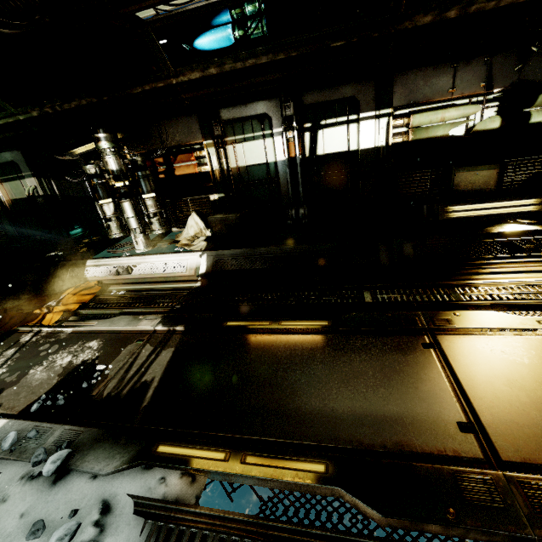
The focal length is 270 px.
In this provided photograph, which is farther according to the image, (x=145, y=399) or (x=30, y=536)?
(x=145, y=399)

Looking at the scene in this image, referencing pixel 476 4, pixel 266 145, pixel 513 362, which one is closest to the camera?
pixel 513 362

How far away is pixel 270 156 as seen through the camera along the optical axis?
6.20 m

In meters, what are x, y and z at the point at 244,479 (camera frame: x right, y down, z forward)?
(-0.19, 1.52, 1.99)

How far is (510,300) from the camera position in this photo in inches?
132

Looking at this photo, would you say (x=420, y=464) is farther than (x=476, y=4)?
No

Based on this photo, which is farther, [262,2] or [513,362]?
[262,2]

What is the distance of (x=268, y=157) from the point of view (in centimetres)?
622

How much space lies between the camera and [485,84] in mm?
4945

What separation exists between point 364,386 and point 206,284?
3.41 meters

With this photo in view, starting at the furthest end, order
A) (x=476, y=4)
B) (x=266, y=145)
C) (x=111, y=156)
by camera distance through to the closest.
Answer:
1. (x=266, y=145)
2. (x=111, y=156)
3. (x=476, y=4)

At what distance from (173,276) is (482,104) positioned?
6.90 meters

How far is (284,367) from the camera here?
2.93 metres

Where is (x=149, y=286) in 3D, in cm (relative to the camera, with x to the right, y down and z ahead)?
(-243, 30, 543)

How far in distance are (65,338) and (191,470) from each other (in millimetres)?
3261

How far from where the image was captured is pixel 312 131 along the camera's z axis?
19.1ft

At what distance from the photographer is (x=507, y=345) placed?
2777mm

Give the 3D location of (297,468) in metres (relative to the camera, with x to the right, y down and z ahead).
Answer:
(0.19, 1.42, 1.97)

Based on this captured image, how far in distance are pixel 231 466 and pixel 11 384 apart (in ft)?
10.3

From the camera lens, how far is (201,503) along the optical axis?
3.94 meters

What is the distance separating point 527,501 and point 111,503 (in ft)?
8.79

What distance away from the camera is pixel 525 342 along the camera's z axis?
277cm

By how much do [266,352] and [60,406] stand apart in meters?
2.25
